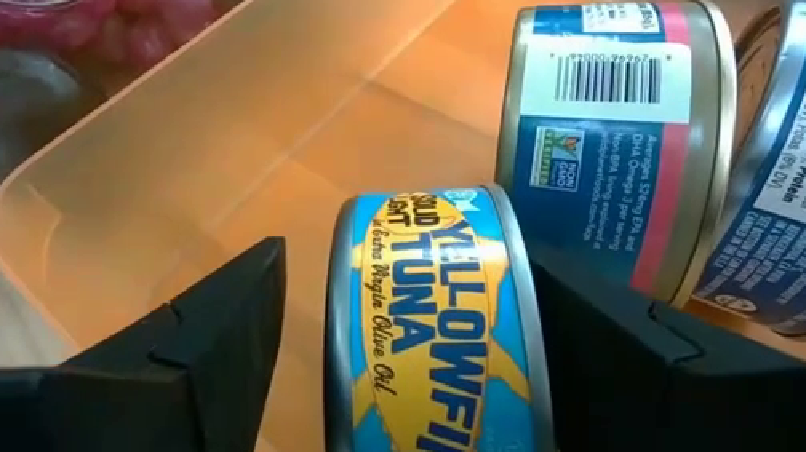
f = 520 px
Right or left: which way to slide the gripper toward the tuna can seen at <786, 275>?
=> Right.
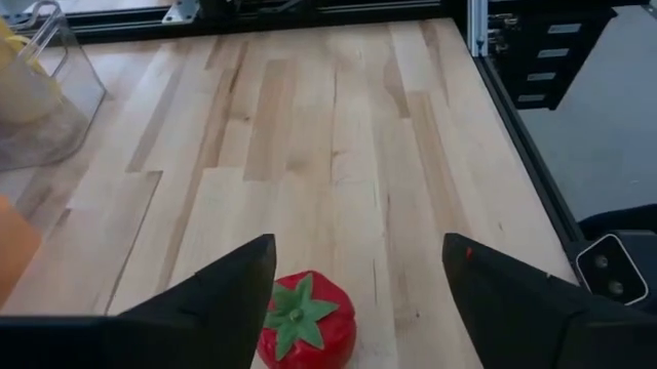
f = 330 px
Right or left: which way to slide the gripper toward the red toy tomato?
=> Left.
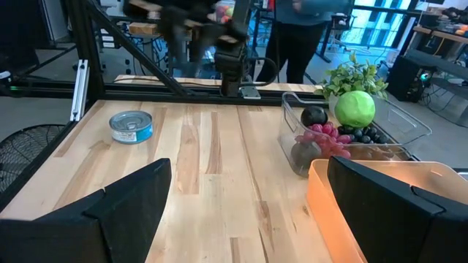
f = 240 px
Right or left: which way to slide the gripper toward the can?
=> Left.
